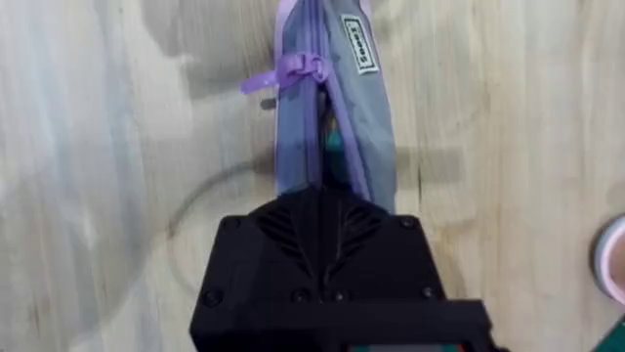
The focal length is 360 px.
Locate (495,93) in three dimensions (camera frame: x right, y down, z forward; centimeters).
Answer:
(14.6, -6.4, 29.2)

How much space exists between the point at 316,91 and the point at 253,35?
11.5 cm

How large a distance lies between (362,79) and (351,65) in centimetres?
1.1

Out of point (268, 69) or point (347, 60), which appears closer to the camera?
point (347, 60)

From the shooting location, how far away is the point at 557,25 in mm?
288

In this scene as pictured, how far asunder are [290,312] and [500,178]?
0.840ft

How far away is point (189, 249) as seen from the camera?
30.2 cm

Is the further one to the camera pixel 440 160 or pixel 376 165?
pixel 440 160

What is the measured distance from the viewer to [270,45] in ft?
0.95

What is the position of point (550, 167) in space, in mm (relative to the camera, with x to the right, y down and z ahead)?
(194, -3, 297)

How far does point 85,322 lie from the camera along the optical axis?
12.13 inches

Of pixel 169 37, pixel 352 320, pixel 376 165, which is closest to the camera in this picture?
pixel 352 320

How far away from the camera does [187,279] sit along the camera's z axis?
1.000 ft

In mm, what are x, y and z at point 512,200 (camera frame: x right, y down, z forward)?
(164, 25, 299)

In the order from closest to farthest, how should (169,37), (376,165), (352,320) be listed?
1. (352,320)
2. (376,165)
3. (169,37)

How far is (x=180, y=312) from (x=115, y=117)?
17.3 cm

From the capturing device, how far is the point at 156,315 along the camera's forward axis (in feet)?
1.01

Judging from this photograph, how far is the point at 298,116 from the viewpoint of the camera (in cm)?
20.6

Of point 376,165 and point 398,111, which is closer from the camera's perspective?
point 376,165

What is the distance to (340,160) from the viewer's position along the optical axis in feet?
0.68

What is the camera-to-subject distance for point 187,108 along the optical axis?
0.29 meters

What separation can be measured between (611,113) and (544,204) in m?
0.09

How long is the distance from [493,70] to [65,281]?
399 millimetres
